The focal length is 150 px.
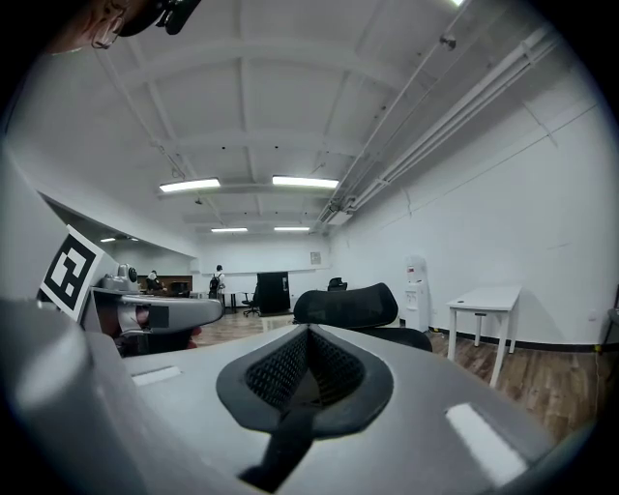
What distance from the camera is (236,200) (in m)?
4.065

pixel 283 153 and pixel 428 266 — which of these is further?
pixel 283 153

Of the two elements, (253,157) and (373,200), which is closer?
(253,157)

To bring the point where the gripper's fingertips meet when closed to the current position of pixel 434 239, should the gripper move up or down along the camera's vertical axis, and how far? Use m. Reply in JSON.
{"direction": "up", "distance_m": 0.215}

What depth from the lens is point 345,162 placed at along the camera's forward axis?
308.5cm

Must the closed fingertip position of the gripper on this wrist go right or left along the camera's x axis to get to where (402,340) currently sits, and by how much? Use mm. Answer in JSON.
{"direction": "right", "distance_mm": 288}

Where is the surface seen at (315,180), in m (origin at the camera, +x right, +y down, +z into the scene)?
(0.119, -1.268, 2.537)

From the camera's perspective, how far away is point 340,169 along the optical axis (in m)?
3.317

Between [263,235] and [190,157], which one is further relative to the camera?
[263,235]

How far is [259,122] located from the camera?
199.6 centimetres

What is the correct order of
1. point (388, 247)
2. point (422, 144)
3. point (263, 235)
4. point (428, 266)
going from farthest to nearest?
point (263, 235) → point (388, 247) → point (428, 266) → point (422, 144)

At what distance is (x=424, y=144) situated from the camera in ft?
4.857

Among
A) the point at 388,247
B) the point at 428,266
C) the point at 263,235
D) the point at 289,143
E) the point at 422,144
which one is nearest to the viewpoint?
the point at 422,144

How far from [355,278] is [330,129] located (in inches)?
155.07

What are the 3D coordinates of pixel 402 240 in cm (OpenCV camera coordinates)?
(185.2, -18.1, 261.5)

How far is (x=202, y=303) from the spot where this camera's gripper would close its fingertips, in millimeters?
100

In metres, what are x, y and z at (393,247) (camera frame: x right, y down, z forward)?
(1.795, -0.051, 2.888)

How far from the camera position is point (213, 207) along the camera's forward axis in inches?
154.82

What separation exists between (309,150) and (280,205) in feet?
7.382

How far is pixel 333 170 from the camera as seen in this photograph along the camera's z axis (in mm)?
3335

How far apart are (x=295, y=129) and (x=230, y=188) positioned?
215.1 centimetres

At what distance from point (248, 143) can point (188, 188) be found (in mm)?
1396

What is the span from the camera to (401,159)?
6.086ft

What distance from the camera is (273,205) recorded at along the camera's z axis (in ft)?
15.096

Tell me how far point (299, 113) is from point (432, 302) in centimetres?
384.6

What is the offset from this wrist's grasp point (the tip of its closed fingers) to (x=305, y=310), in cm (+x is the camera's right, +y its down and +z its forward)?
(-0.9, 18.0, 42.5)

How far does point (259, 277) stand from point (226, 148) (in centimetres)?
267.0
